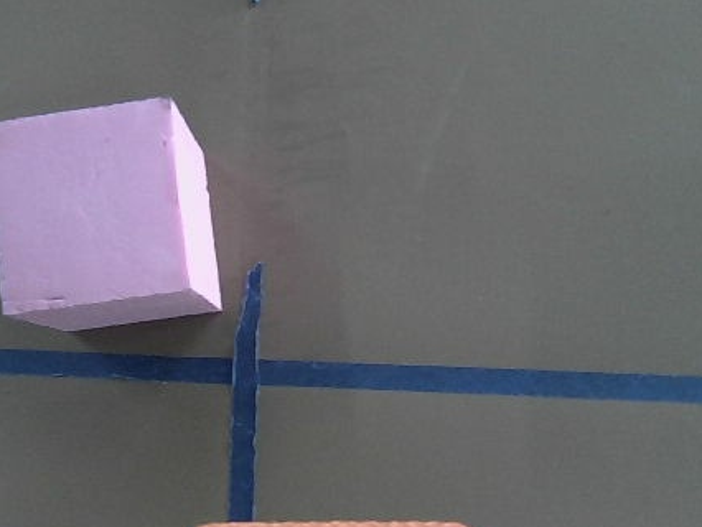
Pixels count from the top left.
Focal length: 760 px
What is the distance between the camera and the spot at pixel <157, 522> in cm?
27.2 cm

From this vantage point, how far off is the spot at pixel <589, 270> in cm?
29.3 cm

how far away is the spot at pixel <157, 522> from the spot at pixel <656, 315>
Use cm.
19.9 cm

Camera distance of the spot at pixel <320, 442> in cm?
27.9 cm

Depth estimate for the spot at pixel <58, 330>, please. Use cm.
28.3 cm

How far from the camera would you say the spot at pixel <656, 315> is in cm?
29.1 cm

